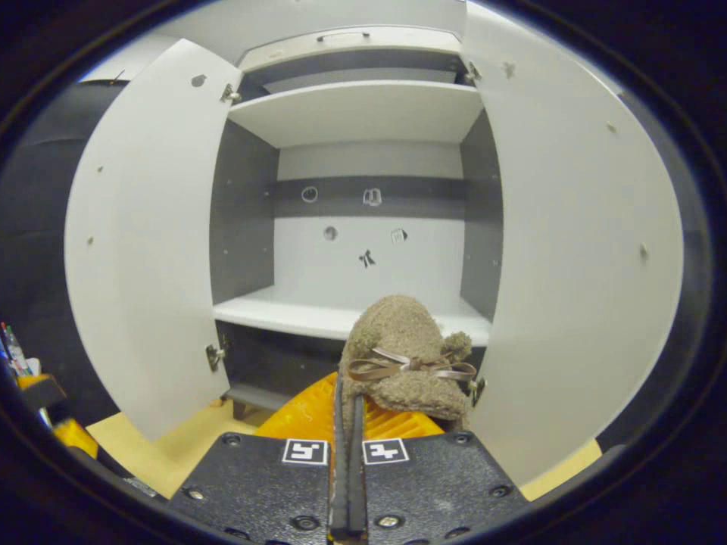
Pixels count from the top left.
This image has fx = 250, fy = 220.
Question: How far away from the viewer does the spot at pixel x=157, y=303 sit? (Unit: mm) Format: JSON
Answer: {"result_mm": 251}

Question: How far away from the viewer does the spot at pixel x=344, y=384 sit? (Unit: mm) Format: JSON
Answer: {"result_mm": 114}

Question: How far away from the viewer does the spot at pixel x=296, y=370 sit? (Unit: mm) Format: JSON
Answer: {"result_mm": 500}

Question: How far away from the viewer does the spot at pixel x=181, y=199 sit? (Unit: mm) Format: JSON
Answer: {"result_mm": 285}

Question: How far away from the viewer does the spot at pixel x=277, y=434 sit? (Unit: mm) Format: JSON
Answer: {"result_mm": 73}

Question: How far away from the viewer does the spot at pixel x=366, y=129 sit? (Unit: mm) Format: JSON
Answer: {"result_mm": 491}

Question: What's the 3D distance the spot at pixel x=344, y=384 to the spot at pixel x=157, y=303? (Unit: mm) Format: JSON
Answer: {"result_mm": 315}

